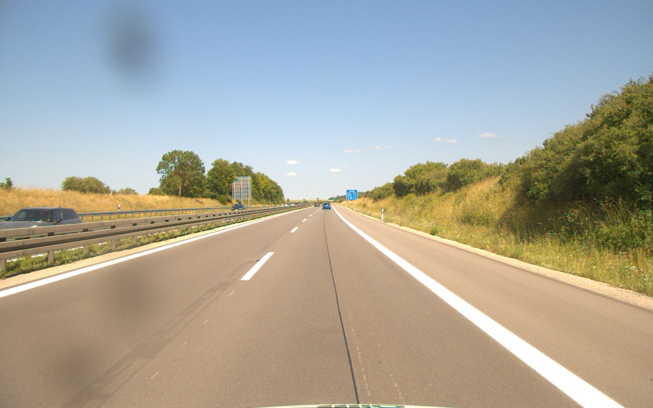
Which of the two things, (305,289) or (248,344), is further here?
(305,289)

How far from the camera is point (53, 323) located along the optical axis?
22.8ft

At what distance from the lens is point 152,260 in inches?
564

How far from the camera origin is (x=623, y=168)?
52.6 ft

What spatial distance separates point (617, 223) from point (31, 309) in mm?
15235

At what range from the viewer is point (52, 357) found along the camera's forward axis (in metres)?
5.43

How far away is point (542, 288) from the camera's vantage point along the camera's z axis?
397 inches

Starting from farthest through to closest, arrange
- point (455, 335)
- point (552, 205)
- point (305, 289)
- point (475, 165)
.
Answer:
1. point (475, 165)
2. point (552, 205)
3. point (305, 289)
4. point (455, 335)

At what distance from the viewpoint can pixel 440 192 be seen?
5258 centimetres

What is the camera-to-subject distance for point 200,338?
6205 millimetres

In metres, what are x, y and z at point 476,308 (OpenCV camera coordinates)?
(2.16, 1.53, 8.21)

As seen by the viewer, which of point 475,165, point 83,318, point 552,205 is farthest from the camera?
point 475,165

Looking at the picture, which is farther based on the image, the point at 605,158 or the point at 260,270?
the point at 605,158

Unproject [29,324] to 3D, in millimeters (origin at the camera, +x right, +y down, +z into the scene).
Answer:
(-3745, 1466, 6811)

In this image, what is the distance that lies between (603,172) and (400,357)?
49.1ft

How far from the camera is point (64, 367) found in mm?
5125

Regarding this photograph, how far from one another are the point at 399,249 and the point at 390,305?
10.4 meters

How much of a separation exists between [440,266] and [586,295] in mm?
4565

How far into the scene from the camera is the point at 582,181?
764 inches

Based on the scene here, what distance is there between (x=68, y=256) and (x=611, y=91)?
806 inches

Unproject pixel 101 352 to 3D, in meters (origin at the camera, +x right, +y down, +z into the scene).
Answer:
(-2.37, 1.49, 5.65)

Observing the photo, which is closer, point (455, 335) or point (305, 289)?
point (455, 335)

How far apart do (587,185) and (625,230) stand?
403cm
